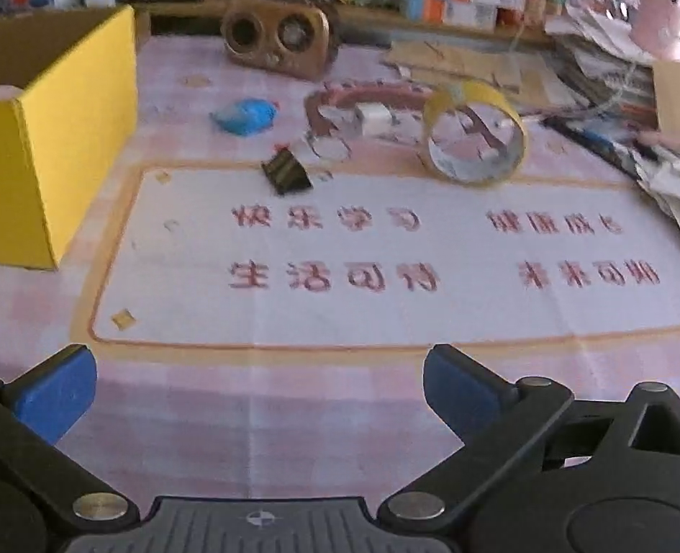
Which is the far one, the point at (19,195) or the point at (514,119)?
the point at (514,119)
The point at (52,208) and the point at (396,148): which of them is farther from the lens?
the point at (396,148)
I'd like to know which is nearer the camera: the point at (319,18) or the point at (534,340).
the point at (534,340)
